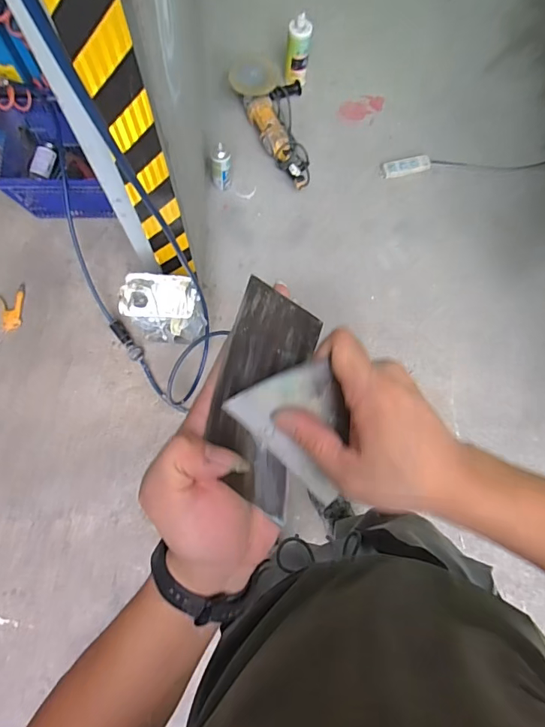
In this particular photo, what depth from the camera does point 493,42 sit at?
172.4 cm

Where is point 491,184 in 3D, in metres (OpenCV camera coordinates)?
(0.743, -0.608, 1.523)

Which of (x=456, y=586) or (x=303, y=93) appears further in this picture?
(x=303, y=93)

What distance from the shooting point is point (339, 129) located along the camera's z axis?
162.1 cm

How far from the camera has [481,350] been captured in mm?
1385

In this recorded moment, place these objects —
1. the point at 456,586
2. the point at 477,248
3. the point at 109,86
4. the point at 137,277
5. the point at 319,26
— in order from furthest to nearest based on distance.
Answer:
the point at 319,26, the point at 477,248, the point at 137,277, the point at 109,86, the point at 456,586

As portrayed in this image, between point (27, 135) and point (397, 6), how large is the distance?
144.5cm

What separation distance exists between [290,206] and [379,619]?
1444 mm

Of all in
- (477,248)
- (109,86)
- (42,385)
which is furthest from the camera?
(477,248)

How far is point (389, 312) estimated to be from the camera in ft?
4.521

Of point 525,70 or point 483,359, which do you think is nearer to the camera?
point 483,359

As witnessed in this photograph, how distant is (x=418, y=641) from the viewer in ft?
0.983

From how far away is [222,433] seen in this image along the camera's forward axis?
27.0 centimetres

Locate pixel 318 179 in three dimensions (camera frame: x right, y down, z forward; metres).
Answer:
(0.164, -0.654, 1.592)

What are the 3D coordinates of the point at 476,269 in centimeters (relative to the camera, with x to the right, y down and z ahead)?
(68.5, -31.4, 150.8)

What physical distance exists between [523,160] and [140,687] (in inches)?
77.07

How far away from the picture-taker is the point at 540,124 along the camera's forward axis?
1663 millimetres

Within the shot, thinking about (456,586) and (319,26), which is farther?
(319,26)

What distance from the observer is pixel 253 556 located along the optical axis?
0.885ft

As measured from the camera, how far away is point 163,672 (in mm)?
274

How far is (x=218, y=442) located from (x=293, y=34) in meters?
1.679

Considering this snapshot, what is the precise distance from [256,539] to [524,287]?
1.549m

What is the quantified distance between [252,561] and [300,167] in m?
1.473
